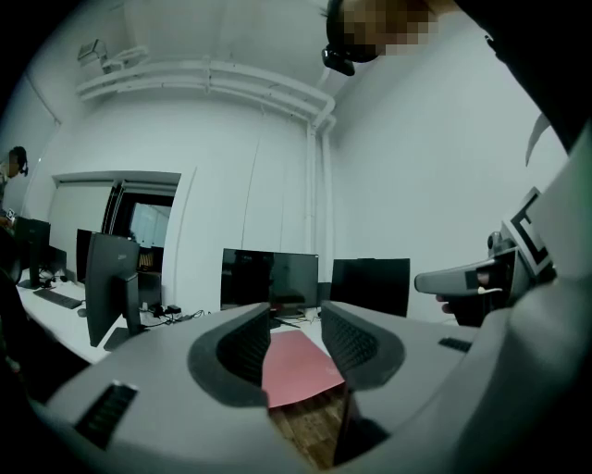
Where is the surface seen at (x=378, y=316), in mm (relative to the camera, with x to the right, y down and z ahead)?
(53, 51, 75)

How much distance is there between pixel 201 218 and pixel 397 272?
1.31 metres

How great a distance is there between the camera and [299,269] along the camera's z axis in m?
0.89

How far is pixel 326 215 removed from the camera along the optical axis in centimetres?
130.3

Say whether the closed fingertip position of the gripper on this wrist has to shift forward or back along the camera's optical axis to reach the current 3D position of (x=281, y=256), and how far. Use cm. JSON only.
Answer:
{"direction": "forward", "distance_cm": 75.3}

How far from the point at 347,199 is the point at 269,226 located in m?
0.88

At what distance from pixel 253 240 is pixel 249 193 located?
391 millimetres

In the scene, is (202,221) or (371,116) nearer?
(202,221)

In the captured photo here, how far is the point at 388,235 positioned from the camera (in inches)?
38.72

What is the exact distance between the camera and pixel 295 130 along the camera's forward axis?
1.40 meters

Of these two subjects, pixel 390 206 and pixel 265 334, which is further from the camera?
pixel 390 206

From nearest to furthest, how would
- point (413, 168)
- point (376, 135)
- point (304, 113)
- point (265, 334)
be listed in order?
1. point (265, 334)
2. point (413, 168)
3. point (376, 135)
4. point (304, 113)

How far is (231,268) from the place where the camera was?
74.7 centimetres

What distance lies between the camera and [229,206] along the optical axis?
997 millimetres

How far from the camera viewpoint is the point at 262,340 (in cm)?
9.6

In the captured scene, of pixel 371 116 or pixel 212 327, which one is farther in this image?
pixel 371 116

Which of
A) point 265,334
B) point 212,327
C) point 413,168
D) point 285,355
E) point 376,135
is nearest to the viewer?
point 212,327

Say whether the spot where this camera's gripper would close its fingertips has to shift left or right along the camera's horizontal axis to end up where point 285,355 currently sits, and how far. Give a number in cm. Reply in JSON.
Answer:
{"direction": "left", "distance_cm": 5.7}

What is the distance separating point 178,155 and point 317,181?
51.70 inches

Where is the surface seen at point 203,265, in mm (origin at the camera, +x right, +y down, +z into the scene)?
(-651, 197, 861)

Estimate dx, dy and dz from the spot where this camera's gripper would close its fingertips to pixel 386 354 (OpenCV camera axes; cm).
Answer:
(3.4, 0.2, -6.3)

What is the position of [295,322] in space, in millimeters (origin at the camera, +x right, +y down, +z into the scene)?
(-10, 563, 833)

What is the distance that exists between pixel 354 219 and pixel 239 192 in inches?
42.43

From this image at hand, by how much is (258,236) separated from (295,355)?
815mm

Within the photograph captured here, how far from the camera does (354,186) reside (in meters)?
1.35

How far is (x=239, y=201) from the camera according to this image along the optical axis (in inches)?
40.68

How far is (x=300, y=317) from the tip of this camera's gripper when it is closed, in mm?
972
